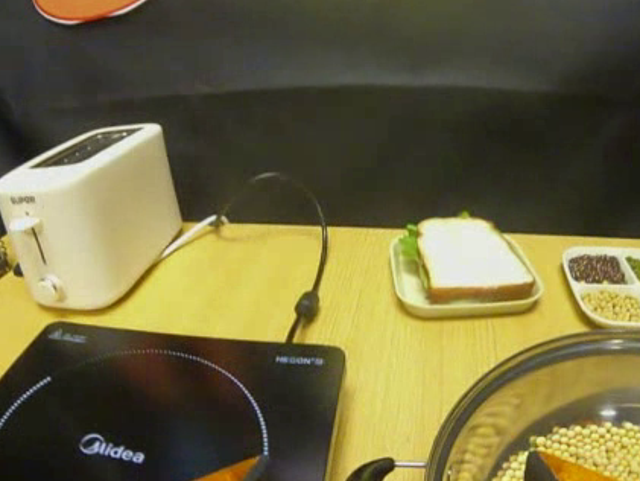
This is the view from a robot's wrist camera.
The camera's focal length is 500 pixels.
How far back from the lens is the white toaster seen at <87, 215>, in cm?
40.1 cm
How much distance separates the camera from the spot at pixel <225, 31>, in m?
0.574 m
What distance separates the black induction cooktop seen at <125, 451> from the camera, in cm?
24.1 cm
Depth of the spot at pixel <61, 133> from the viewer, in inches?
25.7 in
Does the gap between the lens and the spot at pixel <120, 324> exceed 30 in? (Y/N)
N
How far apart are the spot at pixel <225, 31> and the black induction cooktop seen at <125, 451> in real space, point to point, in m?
0.551 m
